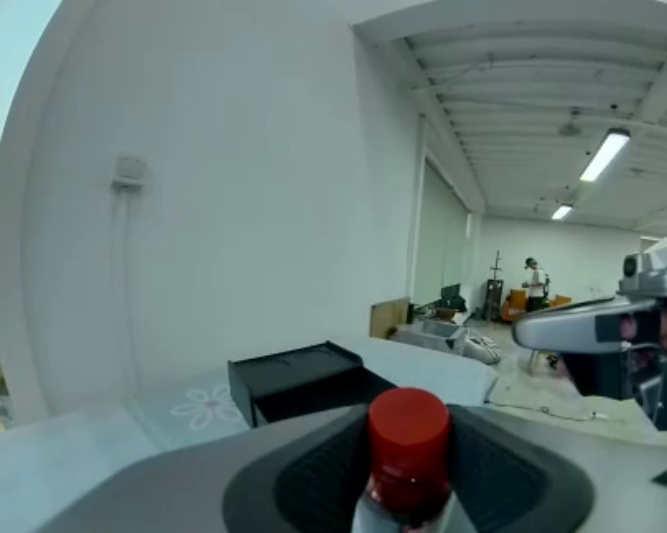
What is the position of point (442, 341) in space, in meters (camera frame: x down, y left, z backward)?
(0.501, -0.702, -1.482)

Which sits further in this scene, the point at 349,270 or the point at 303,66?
the point at 349,270

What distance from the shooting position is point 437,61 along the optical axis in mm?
1488

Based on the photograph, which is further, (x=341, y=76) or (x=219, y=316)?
(x=341, y=76)

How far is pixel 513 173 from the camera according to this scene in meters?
2.81

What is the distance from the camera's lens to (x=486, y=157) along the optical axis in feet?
8.68

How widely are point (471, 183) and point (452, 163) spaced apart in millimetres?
889

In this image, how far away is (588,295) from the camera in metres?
3.02

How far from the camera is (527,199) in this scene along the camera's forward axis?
3.46m

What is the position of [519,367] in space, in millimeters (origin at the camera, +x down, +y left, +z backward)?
(1300, -2295, -2392)

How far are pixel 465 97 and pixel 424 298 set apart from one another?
2190 millimetres

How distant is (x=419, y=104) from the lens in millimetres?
1826

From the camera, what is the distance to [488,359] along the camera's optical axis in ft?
8.35

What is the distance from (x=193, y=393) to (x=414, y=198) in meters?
1.97

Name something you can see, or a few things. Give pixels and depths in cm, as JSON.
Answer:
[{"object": "box", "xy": [307, 380], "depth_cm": 42.4}, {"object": "red cap", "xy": [409, 435], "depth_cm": 8.2}]

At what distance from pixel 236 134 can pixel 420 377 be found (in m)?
0.95

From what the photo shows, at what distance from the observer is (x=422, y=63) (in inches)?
61.35

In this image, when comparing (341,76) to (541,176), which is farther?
(541,176)
